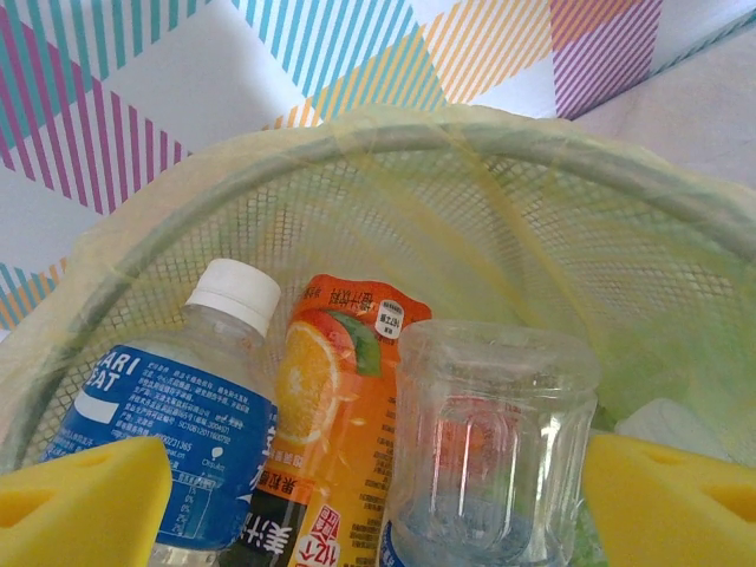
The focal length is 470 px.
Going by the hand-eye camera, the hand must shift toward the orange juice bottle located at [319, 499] down.
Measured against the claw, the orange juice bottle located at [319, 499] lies left.
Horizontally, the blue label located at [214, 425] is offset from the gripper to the left.
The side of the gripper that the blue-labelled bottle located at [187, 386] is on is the left.
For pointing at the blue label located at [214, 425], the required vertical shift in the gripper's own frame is down.
